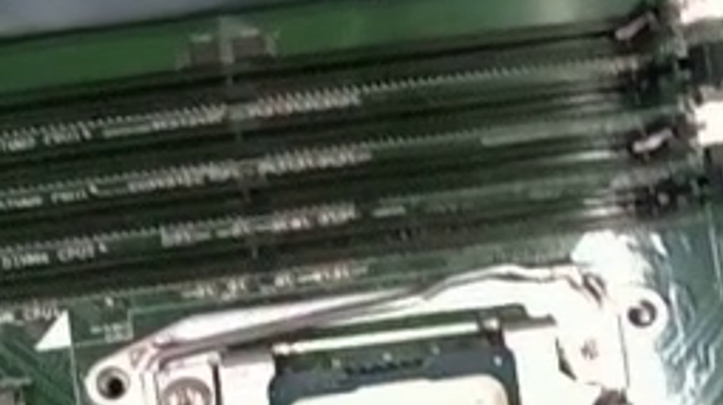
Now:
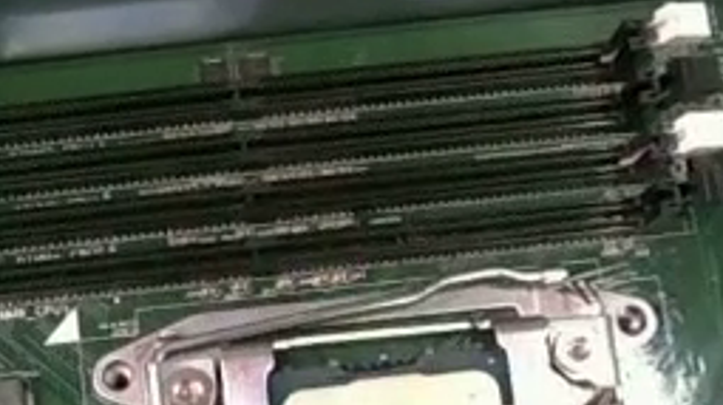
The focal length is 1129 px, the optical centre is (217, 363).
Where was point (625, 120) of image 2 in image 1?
[640, 101]
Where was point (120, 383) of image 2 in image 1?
[115, 390]
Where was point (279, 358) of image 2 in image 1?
[280, 363]
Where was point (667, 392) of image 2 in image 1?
[676, 388]
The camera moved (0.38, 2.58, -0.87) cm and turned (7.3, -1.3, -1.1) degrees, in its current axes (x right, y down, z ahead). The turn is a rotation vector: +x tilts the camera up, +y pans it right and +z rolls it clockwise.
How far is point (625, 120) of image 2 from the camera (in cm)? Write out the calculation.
Same point in image 1: (640, 101)
Lens distortion: small
Without the rotation = (640, 101) rotated by (-7.3, 1.3, 1.1) degrees = (664, 256)
Disparity in y = 256 − 120 = 136 px
Pixels from centre = 256 − 363 = -107 px
Depth = (focal length × move down − pixels from centre × move ahead) ÷ disparity = (1129 × 2.58 − (-107) × (-0.87)) ÷ 136 = (2912.82 − 93.09) ÷ 136 = 2819.73 ÷ 136 = 20.7 cm
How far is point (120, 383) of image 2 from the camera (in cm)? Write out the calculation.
Same point in image 1: (115, 390)
Lens distortion: small
Without the rotation = (115, 390) rotated by (-7.3, 1.3, 1.1) degrees = (138, 533)
Disparity in y = 533 − 383 = 150 px
Pixels from centre = 533 − 363 = 170 px
Depth = (focal length × move down − pixels from centre × move ahead) ÷ disparity = (1129 × 2.58 − 170 × (-0.87)) ÷ 150 = (2912.82 − (-147.9)) ÷ 150 = 3060.72 ÷ 150 = 20.4 cm
